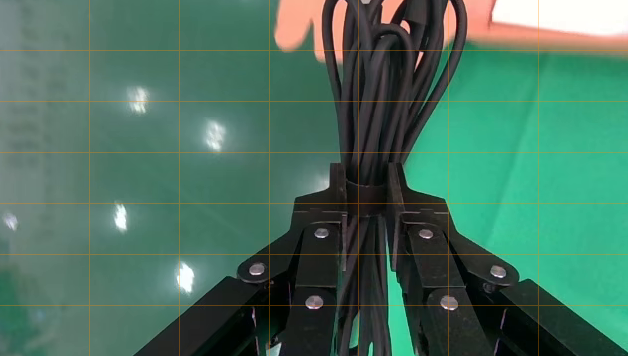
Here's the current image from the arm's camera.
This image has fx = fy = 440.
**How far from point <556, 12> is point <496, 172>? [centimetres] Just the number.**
14.9

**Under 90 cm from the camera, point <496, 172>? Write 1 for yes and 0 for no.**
1

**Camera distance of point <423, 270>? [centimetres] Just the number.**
10.4

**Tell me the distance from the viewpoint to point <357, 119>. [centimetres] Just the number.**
15.9

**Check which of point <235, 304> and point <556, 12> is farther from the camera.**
point <556, 12>

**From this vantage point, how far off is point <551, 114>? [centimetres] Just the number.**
37.0

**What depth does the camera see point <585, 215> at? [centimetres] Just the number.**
36.0

